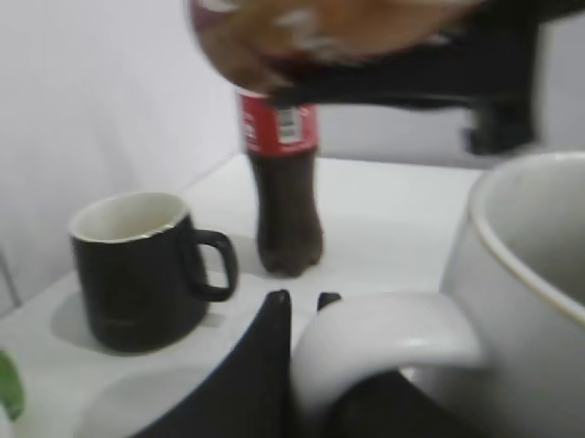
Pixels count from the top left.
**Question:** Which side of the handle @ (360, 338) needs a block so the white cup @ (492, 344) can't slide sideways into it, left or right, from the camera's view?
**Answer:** Right.

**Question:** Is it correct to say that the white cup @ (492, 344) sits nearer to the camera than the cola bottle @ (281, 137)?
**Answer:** Yes.

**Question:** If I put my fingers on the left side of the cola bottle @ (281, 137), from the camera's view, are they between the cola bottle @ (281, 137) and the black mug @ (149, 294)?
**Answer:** Yes.

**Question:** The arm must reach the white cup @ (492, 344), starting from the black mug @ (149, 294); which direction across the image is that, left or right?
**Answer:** Right.

